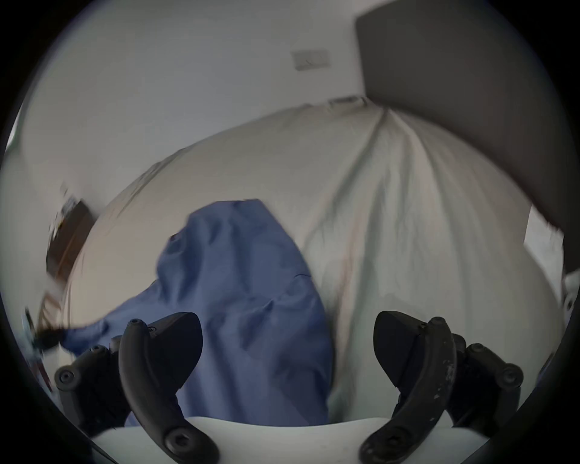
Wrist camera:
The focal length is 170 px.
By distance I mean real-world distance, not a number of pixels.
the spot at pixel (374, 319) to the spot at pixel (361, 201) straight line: 13.2 cm
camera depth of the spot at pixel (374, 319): 11.1 cm
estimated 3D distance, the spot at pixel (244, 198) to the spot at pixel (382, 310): 23.4 cm
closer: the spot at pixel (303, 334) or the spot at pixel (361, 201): the spot at pixel (303, 334)
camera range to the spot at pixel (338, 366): 9.6 cm
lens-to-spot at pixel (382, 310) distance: 11.4 cm
